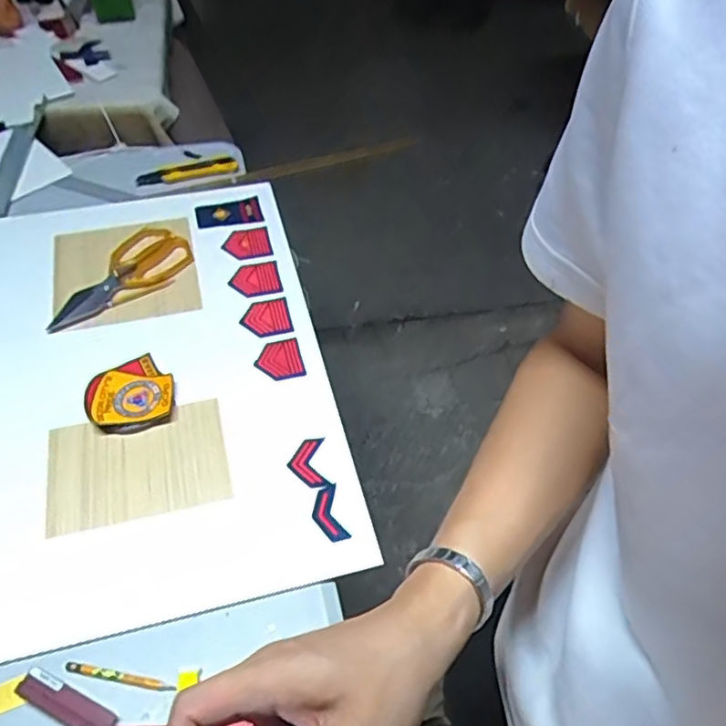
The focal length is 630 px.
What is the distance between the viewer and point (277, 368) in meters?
0.816

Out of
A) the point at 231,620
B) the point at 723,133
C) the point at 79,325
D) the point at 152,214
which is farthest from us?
the point at 152,214

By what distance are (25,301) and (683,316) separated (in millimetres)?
1204

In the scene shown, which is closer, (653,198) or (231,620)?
(653,198)

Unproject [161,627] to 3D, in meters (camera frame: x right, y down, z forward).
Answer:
(-0.194, 0.256, 0.613)

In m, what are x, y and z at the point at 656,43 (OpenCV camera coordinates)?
(0.113, -0.123, 0.245)

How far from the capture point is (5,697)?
1.868 feet

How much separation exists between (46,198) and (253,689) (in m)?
0.949

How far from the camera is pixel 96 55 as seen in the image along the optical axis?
1318 millimetres

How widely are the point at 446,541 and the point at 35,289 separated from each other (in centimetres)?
105.9

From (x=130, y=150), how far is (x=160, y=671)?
33.80 inches

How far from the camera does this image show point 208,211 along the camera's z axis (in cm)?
100.0

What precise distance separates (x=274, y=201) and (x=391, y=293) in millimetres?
1000

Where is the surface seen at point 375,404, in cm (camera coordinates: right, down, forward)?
(3.2, 10.7, 164.2)

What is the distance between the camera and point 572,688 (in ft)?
1.251

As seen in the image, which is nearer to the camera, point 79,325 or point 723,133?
point 723,133

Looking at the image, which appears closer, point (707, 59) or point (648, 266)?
point (707, 59)

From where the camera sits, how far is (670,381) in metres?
0.261

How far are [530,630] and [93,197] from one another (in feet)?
2.987

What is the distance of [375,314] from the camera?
194.9 centimetres

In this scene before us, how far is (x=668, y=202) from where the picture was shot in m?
0.251

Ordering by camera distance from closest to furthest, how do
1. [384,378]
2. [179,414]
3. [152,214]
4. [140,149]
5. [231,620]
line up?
[231,620]
[179,414]
[152,214]
[140,149]
[384,378]

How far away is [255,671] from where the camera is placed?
288 millimetres
